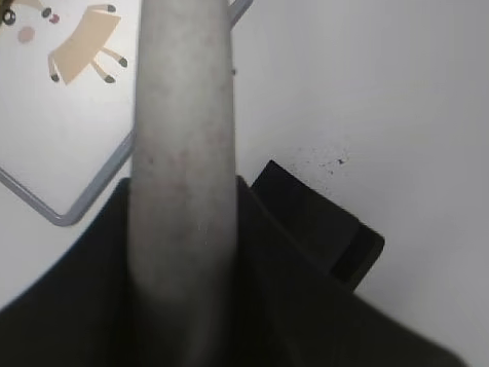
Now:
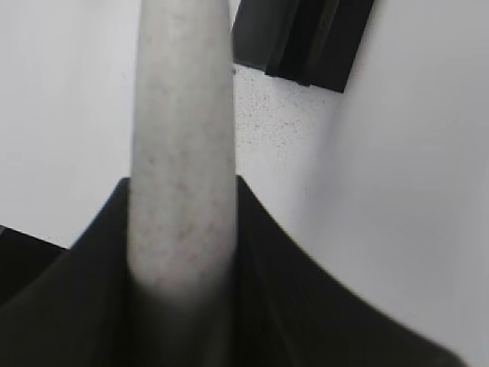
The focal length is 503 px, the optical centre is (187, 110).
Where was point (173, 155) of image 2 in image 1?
moved
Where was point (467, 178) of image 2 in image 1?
out of view
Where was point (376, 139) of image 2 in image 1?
out of view
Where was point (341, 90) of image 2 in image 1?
out of view
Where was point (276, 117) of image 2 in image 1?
out of view
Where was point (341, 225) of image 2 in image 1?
out of view
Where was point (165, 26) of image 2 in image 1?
moved
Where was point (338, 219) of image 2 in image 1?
out of view
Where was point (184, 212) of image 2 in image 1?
moved
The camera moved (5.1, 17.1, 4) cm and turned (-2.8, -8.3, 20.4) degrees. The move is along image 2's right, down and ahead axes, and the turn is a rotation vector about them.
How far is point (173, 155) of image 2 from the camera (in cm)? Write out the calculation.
Same point in image 1: it moved, so can't triangulate
Depth by eye ≈ 8.1 cm
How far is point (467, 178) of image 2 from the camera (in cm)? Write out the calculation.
Same point in image 1: out of view, so can't triangulate
Depth by eye ≈ 30.9 cm
